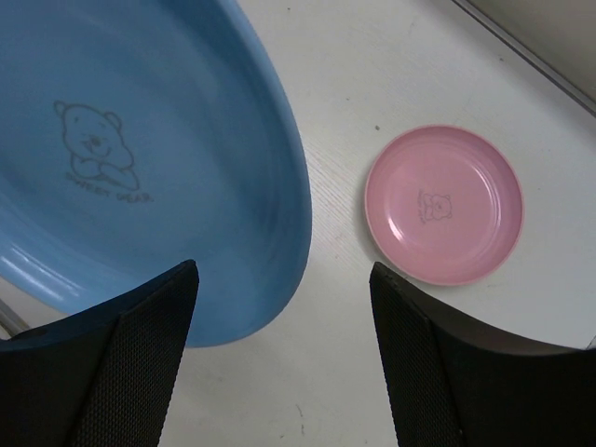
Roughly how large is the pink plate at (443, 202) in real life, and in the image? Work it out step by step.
Actual size ≈ 20.5 cm
Opposite edges: (444, 126), (444, 284)
Apparent size = 284 - 126 = 158 px
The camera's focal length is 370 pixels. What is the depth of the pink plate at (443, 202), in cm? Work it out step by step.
Distance from the camera = focal length * actual size / apparent size = 370 * 20.5 / 158 = 48.0 cm
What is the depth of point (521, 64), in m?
0.51
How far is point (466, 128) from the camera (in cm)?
49.1
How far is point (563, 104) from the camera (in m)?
0.50
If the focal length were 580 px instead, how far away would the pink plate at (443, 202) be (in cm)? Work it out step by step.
Distance from the camera = focal length * actual size / apparent size = 580 * 20.5 / 158 = 75.3 cm
